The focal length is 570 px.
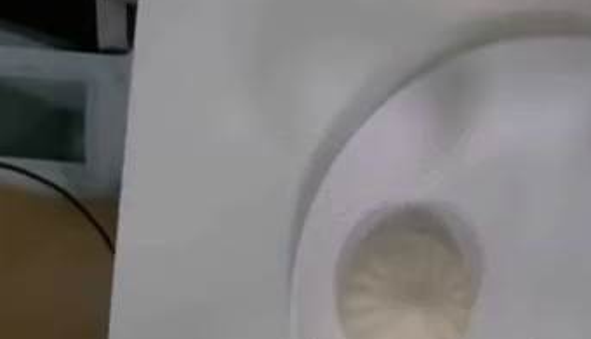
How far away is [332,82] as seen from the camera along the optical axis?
0.361 meters

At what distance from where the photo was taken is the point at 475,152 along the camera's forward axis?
1.089ft

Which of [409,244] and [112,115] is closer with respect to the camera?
[409,244]

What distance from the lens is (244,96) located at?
0.370 meters

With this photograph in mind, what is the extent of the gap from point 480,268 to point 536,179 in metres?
0.064

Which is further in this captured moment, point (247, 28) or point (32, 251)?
point (32, 251)

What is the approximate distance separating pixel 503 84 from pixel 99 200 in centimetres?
83.5

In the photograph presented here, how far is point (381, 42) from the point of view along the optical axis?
1.176ft

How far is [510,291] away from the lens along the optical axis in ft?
1.072

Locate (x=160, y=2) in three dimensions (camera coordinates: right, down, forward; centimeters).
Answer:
(-8.1, -10.3, 38.6)

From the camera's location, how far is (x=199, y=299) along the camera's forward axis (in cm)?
36.2

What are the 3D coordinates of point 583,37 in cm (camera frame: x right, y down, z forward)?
(17.1, -8.0, 32.5)

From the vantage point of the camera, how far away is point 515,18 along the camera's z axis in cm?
34.5

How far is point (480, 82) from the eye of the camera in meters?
0.327

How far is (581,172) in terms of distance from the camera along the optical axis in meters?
0.324

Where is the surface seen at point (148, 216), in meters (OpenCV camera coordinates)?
(-0.089, 0.030, 0.374)

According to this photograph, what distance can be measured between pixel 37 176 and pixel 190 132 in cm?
67.4

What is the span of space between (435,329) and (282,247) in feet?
0.365

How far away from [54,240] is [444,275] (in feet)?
3.361

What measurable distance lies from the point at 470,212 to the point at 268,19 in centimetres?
17.3

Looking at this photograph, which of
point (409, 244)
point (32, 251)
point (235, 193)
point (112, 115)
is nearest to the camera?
point (409, 244)

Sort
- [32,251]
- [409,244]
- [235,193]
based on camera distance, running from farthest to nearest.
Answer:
[32,251] → [235,193] → [409,244]

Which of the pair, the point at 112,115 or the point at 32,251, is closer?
the point at 112,115
